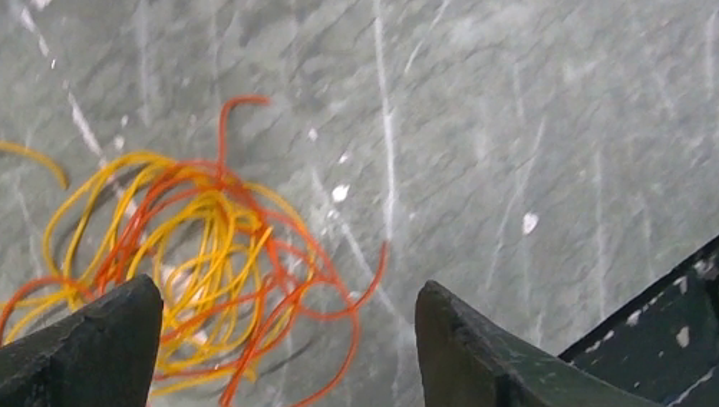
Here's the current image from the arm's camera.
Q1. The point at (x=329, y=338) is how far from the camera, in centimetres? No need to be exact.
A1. ~28 centimetres

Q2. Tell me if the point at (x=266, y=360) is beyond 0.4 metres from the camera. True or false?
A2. False

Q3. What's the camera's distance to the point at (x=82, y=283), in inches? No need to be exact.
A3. ~9 inches

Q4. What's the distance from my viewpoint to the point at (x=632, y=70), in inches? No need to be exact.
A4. ~14 inches

